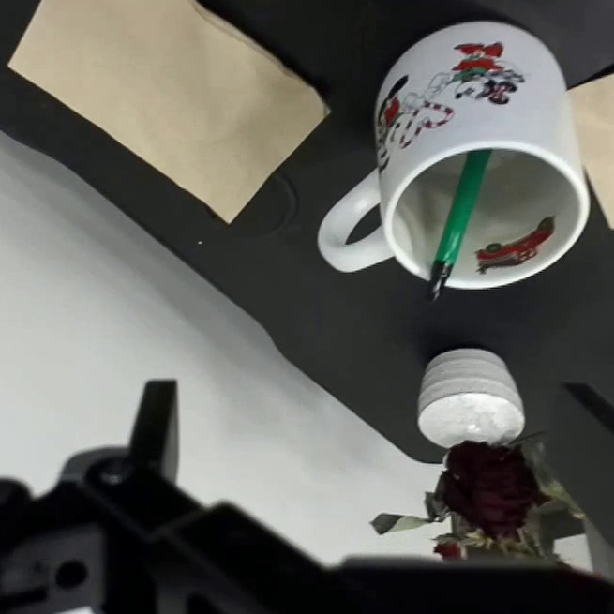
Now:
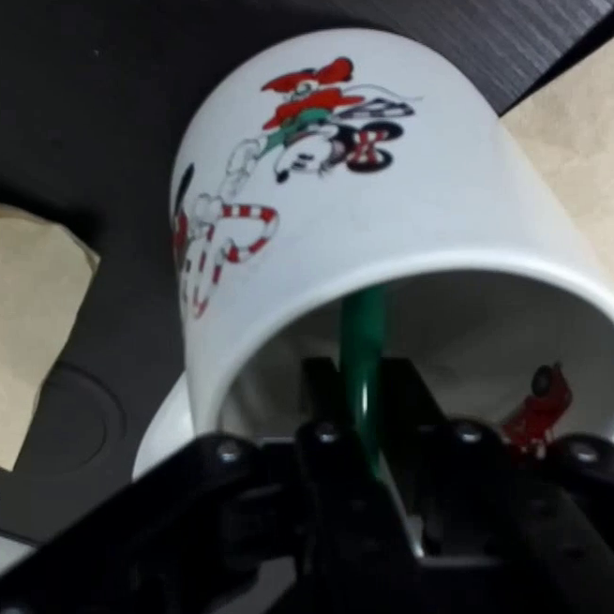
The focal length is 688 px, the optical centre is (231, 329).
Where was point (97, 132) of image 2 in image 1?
[351, 42]
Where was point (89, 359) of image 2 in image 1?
[292, 170]
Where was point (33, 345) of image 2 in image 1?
[271, 152]
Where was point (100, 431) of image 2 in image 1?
[278, 217]
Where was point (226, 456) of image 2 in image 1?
on the gripper
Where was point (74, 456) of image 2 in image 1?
[257, 229]
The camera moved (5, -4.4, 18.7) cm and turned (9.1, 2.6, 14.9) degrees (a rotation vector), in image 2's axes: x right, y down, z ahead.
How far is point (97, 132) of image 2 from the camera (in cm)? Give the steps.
In image 1: (351, 42)
Lens distortion: small
With the camera's turn undone = (351, 42) rotated by (-9.1, -2.6, -14.9) degrees = (254, 148)
Shift in x = 254 − 97 = 157 px
Pixels from centre = 254 − 231 = 23 px
Depth = (focal length × move right − pixels from centre × move ahead) / shift = (688 × 5 − 23 × 18.7) / 157 = (3440 − 430.1) / 157 = 3009.9 / 157 = 19.2 cm
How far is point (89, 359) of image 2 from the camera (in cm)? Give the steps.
In image 1: (292, 170)
Lens distortion: small
With the camera's turn undone = (292, 170) rotated by (-9.1, -2.6, -14.9) degrees = (232, 275)
Shift in x = 232 − 89 = 143 px
Pixels from centre = 232 − 231 = 1 px
Depth = (focal length × move right − pixels from centre × move ahead) / shift = (688 × 5 − 1 × 18.7) / 143 = (3440 − 18.7) / 143 = 3421.3 / 143 = 23.9 cm
